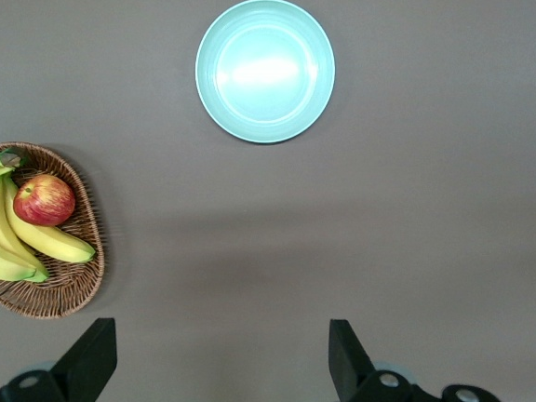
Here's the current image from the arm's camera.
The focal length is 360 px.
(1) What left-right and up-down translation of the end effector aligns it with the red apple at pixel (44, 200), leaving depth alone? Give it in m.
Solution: 0.270 left, 0.019 up
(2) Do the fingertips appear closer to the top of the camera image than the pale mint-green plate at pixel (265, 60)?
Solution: No.
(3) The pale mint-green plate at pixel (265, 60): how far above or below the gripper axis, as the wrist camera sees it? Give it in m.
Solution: 0.218 up
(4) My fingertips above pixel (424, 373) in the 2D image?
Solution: Yes.
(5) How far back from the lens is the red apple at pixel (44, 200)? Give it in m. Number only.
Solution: 0.495
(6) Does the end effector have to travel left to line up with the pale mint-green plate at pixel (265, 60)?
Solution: No.
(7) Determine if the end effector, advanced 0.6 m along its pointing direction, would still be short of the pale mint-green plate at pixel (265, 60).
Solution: No.
